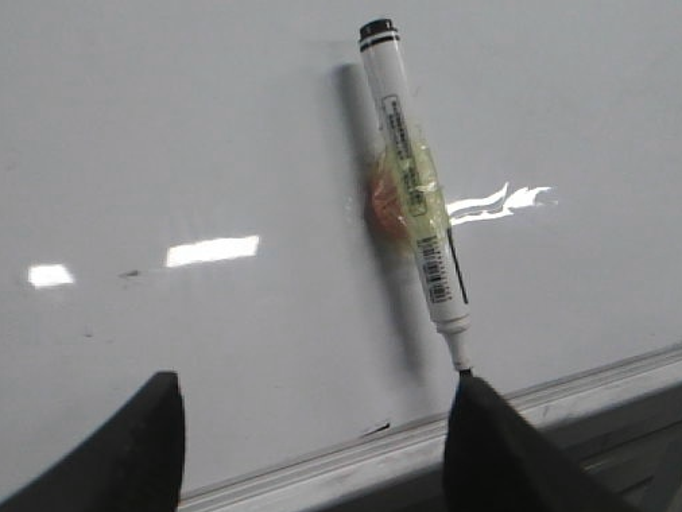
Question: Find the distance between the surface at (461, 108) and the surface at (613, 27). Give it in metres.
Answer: Close to 0.103 m.

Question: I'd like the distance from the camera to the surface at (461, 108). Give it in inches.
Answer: Around 11.1 in.

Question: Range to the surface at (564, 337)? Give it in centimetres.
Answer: I'd estimate 30.2 cm.

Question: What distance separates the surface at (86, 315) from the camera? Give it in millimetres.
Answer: Looks like 206 mm.

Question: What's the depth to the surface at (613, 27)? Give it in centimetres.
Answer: The camera is 32.3 cm from the surface at (613, 27).

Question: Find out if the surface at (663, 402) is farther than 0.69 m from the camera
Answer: No.

